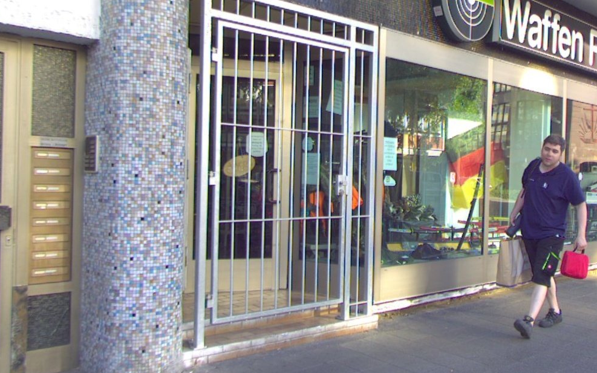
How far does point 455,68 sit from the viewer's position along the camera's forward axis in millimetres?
6049

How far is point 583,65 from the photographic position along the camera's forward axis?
7747 millimetres

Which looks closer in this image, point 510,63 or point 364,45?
point 364,45

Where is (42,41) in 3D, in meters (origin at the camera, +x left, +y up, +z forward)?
(1.70, 0.93, 4.18)

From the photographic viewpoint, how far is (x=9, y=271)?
13.5 ft

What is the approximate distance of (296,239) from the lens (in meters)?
5.97

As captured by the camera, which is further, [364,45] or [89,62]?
[364,45]

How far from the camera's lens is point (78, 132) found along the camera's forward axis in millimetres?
4365

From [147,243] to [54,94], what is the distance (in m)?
1.20

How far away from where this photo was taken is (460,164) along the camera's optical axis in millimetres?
7590

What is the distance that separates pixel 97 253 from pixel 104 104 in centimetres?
98

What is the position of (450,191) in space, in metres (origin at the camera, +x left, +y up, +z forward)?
(-1.96, -0.06, 7.58)

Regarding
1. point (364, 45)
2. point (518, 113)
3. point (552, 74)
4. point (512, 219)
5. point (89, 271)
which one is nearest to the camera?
point (89, 271)

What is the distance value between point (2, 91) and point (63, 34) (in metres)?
0.52

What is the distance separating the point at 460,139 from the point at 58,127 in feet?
16.6

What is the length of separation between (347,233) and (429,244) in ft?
5.96

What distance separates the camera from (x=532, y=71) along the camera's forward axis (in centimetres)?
704

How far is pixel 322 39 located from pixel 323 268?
2.09m

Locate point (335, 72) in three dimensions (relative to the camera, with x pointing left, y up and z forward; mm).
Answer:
(-329, 954, 5179)

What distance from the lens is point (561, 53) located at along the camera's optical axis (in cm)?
716

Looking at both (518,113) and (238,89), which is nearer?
(238,89)

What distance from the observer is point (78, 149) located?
172 inches

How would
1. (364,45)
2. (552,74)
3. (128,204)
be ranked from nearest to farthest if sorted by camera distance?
(128,204)
(364,45)
(552,74)
